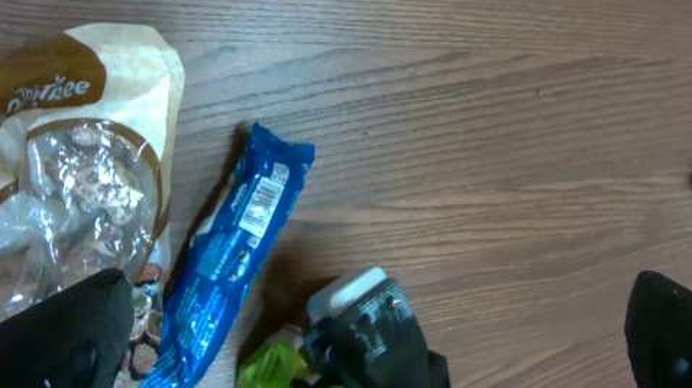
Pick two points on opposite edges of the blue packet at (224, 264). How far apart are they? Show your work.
True size ~ 4.4 cm
Opposite edges: (190, 247), (252, 279)
Size in the image = sqrt((252 - 190)**2 + (279 - 247)**2) = 70 px
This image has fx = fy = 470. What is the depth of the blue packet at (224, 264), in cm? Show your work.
Distance = focal length * true size / size in the image = 470 * 4.4 / 70 = 29.5 cm
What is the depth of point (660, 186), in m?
0.50
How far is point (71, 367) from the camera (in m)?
0.07
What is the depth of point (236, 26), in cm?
32.1
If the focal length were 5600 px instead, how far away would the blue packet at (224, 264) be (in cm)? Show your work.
Distance = focal length * true size / size in the image = 5600 * 4.4 / 70 = 352.0 cm
